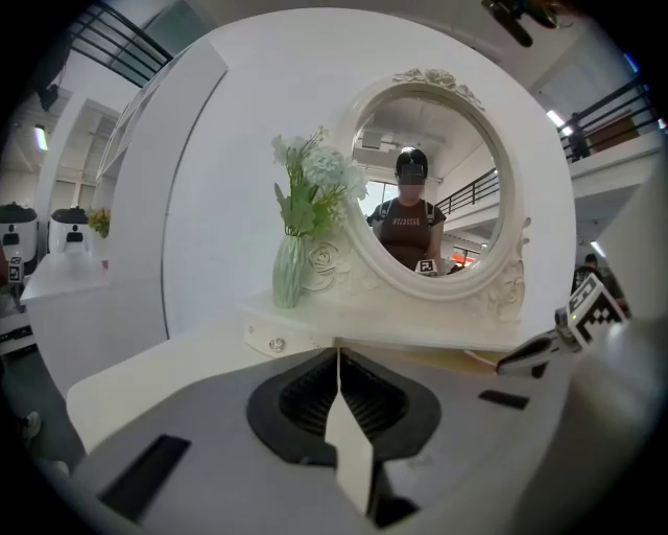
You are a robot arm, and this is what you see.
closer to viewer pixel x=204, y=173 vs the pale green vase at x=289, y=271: pale green vase at x=289, y=271
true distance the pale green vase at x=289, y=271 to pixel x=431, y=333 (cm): 27.5
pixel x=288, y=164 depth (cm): 19.3
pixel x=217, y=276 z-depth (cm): 43.6
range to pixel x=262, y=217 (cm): 40.2
